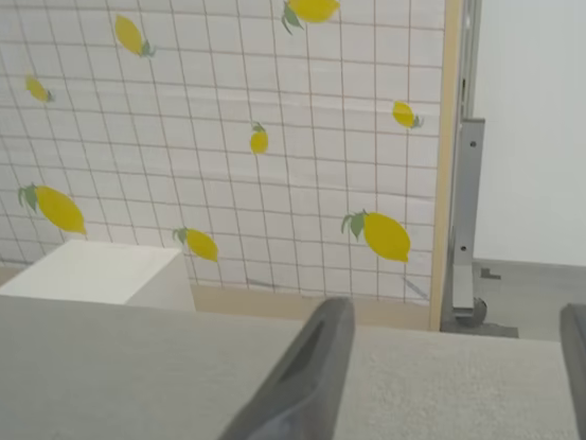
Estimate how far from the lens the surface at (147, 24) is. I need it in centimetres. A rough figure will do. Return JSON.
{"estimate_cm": 86}
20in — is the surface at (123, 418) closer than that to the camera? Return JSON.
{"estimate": true}
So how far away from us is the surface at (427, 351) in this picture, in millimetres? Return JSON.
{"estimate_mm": 377}
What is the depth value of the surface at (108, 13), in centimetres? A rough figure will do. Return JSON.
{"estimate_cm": 87}
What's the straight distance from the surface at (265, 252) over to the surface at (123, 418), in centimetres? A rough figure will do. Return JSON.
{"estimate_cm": 63}
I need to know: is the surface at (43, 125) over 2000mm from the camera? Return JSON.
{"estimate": false}
